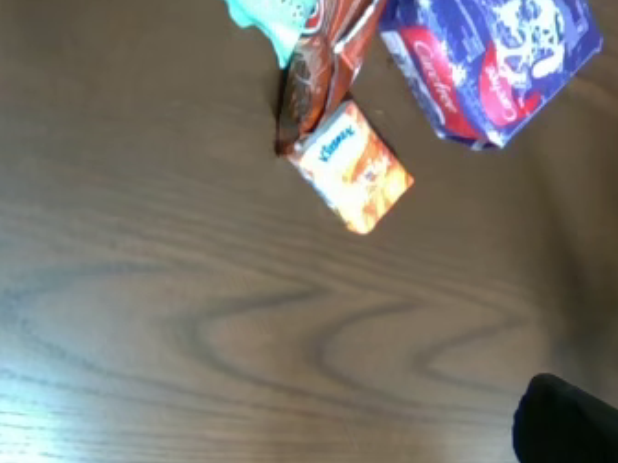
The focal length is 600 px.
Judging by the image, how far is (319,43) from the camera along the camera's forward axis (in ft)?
1.192

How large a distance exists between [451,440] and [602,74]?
1.062ft

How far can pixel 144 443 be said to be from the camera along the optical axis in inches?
14.98

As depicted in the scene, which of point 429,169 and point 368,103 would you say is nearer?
point 368,103

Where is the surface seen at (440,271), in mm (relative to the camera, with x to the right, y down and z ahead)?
(97, 29, 472)

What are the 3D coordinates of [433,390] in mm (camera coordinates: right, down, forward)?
(94, 123, 491)

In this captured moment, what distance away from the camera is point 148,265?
14.15 inches

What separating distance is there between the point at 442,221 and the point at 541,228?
103 mm

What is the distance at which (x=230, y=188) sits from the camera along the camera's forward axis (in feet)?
1.233

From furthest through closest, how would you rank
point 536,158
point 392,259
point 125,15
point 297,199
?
point 536,158 → point 392,259 → point 297,199 → point 125,15

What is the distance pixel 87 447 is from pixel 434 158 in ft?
1.009

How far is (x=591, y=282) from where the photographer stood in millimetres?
556

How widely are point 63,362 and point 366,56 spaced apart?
0.277 meters

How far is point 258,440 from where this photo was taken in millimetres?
421

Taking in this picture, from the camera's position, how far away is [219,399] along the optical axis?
1.315 ft

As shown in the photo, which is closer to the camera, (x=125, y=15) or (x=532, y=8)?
(x=125, y=15)

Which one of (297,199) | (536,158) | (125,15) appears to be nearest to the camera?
(125,15)

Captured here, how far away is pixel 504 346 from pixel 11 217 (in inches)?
15.57

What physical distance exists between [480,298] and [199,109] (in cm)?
27.5

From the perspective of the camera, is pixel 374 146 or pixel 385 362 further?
pixel 385 362

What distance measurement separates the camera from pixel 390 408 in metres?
0.473

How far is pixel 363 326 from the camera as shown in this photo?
446 millimetres

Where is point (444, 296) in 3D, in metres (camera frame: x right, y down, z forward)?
(0.101, 0.049, 0.478)
